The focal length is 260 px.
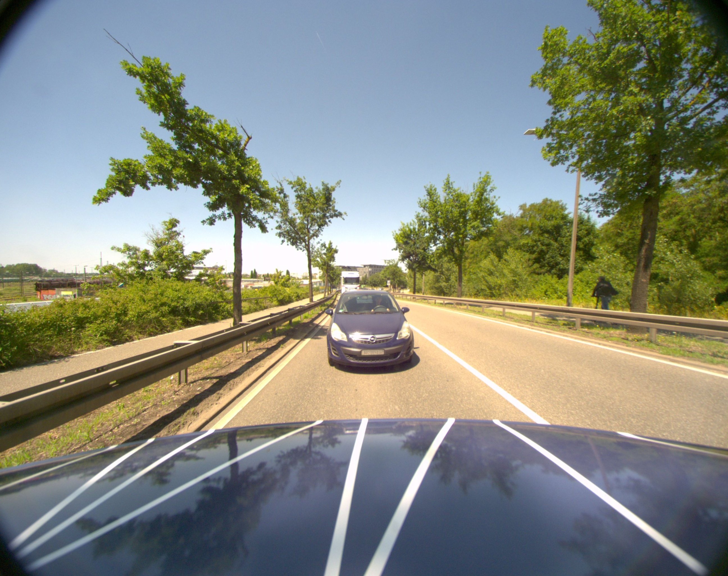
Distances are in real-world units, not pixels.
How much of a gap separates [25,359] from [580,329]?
14.6 metres

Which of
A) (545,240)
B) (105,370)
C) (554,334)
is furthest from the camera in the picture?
(545,240)

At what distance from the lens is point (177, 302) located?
9.89 metres

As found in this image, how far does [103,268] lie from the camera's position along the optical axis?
426 inches

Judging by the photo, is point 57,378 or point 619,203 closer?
point 57,378

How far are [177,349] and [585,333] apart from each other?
39.2 ft

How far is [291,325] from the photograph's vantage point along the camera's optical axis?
9.67 metres

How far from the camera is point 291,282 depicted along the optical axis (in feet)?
129

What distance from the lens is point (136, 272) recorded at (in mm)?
12587

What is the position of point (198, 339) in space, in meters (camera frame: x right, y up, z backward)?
(-5.18, -1.51, -7.92)

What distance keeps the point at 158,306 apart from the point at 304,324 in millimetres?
4957

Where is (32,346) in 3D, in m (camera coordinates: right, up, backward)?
(-6.85, -1.14, -5.26)

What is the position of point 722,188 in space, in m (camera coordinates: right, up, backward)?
(21.07, 6.05, -15.08)

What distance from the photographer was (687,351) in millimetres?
5536

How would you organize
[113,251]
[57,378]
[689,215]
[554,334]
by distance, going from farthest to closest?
[689,215] → [113,251] → [554,334] → [57,378]

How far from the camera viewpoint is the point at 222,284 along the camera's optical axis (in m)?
23.8

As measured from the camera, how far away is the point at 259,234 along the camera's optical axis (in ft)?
24.1

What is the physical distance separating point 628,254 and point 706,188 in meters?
7.24

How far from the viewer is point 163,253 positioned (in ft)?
37.8

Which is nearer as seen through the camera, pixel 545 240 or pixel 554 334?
pixel 554 334

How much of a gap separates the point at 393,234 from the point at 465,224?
45.1 ft

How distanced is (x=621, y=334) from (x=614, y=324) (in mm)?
1822
